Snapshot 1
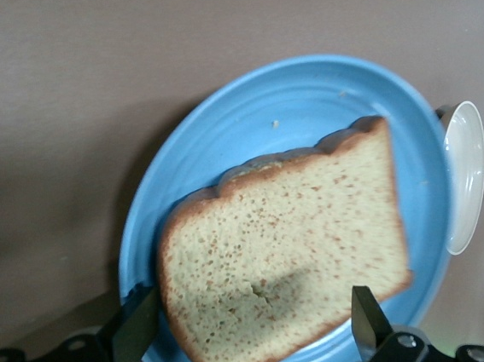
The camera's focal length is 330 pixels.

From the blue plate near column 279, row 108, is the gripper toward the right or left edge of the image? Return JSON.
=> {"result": "left"}
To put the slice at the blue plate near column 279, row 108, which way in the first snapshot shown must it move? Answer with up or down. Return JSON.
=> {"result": "up"}
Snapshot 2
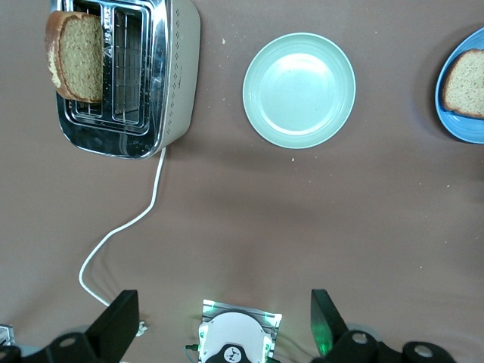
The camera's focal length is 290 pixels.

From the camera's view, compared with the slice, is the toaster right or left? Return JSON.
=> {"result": "right"}
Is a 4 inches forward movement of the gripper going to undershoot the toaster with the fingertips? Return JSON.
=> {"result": true}
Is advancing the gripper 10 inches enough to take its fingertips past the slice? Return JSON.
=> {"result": true}
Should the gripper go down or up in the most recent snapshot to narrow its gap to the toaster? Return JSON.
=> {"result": "up"}
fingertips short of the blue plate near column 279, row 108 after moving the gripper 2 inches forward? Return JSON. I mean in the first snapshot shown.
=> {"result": false}
